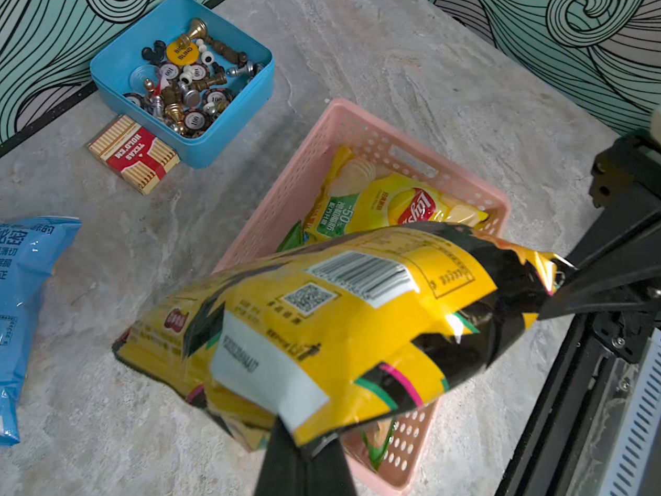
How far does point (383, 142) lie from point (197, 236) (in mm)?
266

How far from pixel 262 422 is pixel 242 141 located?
0.47 metres

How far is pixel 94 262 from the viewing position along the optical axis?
1.344 feet

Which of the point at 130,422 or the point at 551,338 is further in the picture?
the point at 551,338

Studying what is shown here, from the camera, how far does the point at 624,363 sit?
0.50 m

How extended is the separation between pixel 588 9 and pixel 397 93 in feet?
1.14

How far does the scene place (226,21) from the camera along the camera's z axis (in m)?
0.49

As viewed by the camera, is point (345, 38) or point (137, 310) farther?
point (345, 38)

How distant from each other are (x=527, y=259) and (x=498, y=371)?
0.34m

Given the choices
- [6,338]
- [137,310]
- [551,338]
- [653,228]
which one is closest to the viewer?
[653,228]

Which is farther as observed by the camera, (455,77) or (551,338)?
(455,77)

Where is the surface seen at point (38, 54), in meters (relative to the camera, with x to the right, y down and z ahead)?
(-0.386, -0.239, 0.423)

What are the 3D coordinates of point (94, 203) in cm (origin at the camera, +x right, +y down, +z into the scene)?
(-30.5, -5.4, 43.1)

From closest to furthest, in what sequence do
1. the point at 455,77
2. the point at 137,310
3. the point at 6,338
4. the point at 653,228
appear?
the point at 653,228 → the point at 6,338 → the point at 137,310 → the point at 455,77

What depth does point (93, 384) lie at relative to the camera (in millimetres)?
373

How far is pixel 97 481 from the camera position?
350 millimetres

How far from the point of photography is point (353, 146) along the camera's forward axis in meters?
0.49

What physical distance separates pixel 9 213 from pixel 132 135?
0.17 metres

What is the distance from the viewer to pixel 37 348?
37.1 cm

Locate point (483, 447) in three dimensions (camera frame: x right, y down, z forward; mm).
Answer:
(175, 215, 438)

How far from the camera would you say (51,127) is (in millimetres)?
450

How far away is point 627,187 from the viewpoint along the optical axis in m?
0.21

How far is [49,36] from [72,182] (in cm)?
18.2
